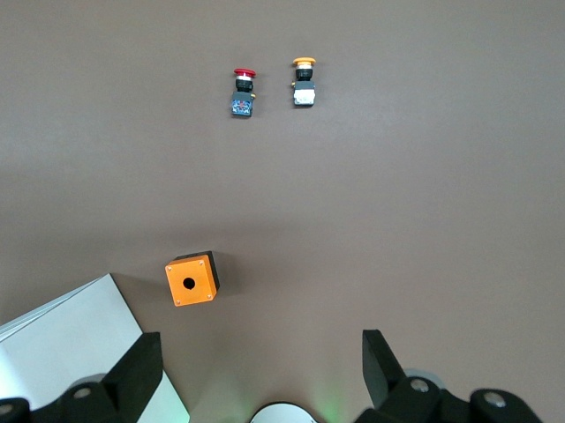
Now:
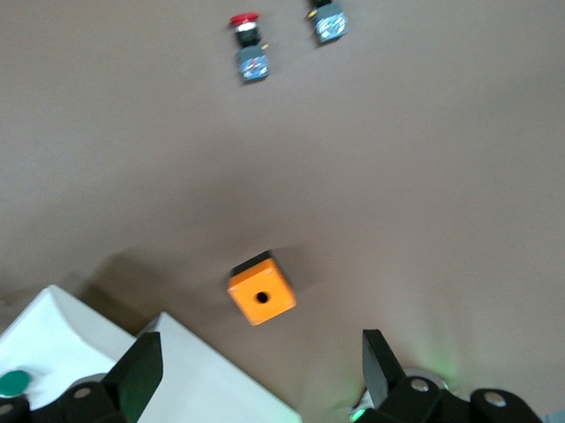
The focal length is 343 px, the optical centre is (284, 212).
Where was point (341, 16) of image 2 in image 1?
[313, 91]
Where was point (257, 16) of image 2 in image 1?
[254, 74]
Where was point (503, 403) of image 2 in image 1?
on the gripper
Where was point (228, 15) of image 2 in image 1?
[234, 66]
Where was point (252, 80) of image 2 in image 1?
[238, 116]
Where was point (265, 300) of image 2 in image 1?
[190, 286]
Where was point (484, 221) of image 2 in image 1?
[393, 286]
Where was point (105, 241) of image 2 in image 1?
[87, 199]
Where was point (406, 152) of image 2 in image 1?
[341, 207]
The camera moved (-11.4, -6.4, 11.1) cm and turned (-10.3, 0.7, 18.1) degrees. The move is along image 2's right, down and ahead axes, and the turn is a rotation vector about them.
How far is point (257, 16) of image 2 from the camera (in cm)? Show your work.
Same point in image 1: (254, 74)
Lens distortion: small
Corrected for the turn = (254, 74) rotated by (10.3, -0.7, -18.1) degrees = (191, 16)
Parallax in x = 191 − 257 = -66 px
Pixels from centre = 191 − 284 = -93 px
Depth = (focal length × move right − pixels from centre × move ahead) ÷ parallax = (343 × (-11.4) − (-93) × 11.1) ÷ (-66) = (-3910.2 − (-1032.3)) ÷ (-66) = -2877.9 ÷ (-66) = 43.6 cm
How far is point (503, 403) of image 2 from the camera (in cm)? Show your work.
Same point in image 1: it moves with the camera, so can't triangulate
Estimated depth ≈ 9.2 cm
